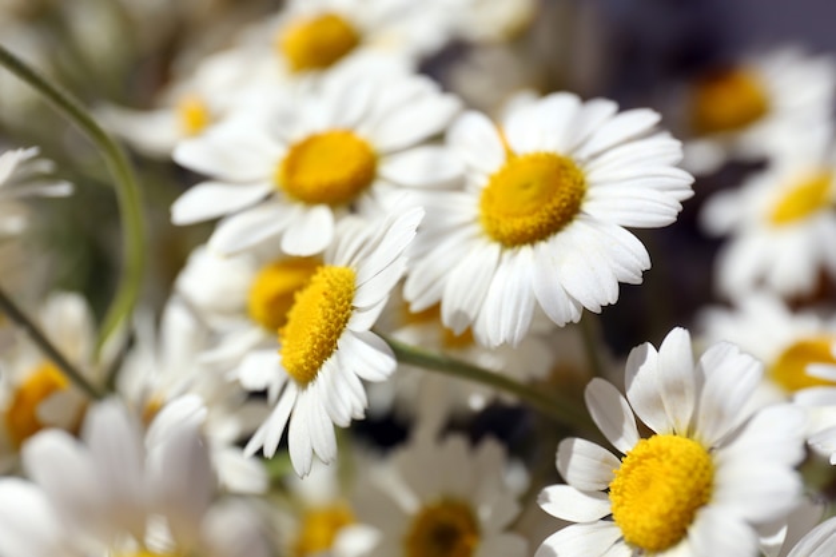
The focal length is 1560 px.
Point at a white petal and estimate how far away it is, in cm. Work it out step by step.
Position in the image: (215, 201)
Edge pixels: (171, 211), (270, 187)
Size in the image = sqrt((270 - 171)^2 + (211 - 187)^2) = 102 px
Real size: about 1.2 cm
Distance from the camera = focal length * real size / size in the image = 1560 * 1.2 / 102 = 18.4 cm
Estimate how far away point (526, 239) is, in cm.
17.3
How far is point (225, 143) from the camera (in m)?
0.20
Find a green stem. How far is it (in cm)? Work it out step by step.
Position in the image: (496, 382)
Edge pixels: (383, 339), (594, 428)
Size in the image = sqrt((594 - 383)^2 + (428 - 339)^2) = 229 px
Real size: about 2.5 cm
Distance from the camera = focal length * real size / size in the image = 1560 * 2.5 / 229 = 17.0 cm
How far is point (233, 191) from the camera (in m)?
0.19
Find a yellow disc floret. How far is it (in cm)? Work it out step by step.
Position in the image: (317, 322)
Edge pixels: (293, 377), (341, 267)
Size in the image = sqrt((341 - 293)^2 + (377 - 267)^2) = 120 px
Real size: about 1.3 cm
Distance from the camera = focal length * real size / size in the image = 1560 * 1.3 / 120 = 16.9 cm
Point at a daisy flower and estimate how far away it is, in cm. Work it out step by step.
Position in the image: (544, 215)
Edge pixels: (413, 309), (656, 122)
Size in the image = sqrt((656 - 413)^2 + (309 - 122)^2) = 307 px
Real size: about 3.4 cm
Distance from the camera = focal length * real size / size in the image = 1560 * 3.4 / 307 = 17.3 cm
